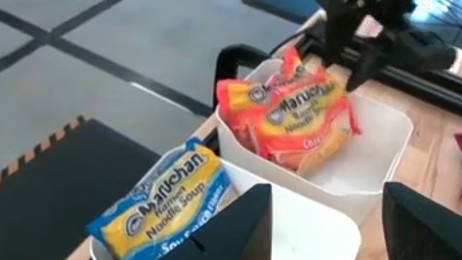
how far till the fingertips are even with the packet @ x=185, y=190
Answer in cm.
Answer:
25.1 centimetres
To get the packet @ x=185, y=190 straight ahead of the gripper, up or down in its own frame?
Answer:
down
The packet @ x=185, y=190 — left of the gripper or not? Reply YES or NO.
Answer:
YES
